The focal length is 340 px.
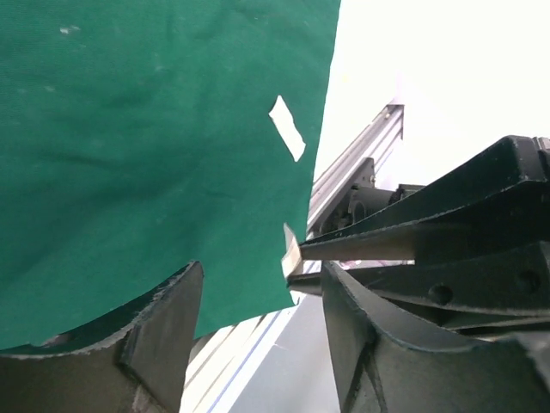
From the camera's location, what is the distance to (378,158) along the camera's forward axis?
23.18 inches

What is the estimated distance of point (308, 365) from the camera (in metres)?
0.464

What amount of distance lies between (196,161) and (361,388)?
0.185 metres

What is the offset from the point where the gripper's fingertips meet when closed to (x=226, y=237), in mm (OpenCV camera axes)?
(-36, -1, 125)

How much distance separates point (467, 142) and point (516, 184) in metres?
0.596

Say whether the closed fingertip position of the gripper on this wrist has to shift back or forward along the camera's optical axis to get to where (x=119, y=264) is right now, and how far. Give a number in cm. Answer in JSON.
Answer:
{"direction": "forward", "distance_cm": 4.7}

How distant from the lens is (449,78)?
58.9cm

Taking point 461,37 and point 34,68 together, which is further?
point 461,37

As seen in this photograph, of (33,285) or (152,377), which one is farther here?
(33,285)

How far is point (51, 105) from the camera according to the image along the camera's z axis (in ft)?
0.498

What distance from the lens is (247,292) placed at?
0.310m

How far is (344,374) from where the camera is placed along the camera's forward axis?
101 millimetres

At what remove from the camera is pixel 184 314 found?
0.380 feet

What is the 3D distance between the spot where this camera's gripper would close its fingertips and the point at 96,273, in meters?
0.101

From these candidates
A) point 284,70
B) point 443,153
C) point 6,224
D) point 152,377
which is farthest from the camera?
point 443,153

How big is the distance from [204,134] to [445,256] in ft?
0.556

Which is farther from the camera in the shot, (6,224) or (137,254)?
(137,254)

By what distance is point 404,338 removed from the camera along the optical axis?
0.067m

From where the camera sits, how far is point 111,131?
0.582 ft

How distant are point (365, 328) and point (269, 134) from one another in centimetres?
24.1

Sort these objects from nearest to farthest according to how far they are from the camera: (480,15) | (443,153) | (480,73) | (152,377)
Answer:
(152,377), (480,15), (480,73), (443,153)

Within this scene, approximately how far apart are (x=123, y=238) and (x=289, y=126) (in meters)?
0.191

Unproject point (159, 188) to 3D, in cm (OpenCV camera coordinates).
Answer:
(-7.6, -1.3, 20.9)

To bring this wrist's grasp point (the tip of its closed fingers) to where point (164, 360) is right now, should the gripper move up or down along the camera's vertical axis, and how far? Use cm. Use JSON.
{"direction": "down", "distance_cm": 1.9}

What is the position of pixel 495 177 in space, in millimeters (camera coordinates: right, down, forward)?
(83, -12, 127)

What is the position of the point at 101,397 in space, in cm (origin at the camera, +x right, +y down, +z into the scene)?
(-3.3, 3.5, 6.1)

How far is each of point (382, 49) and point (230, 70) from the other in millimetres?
371
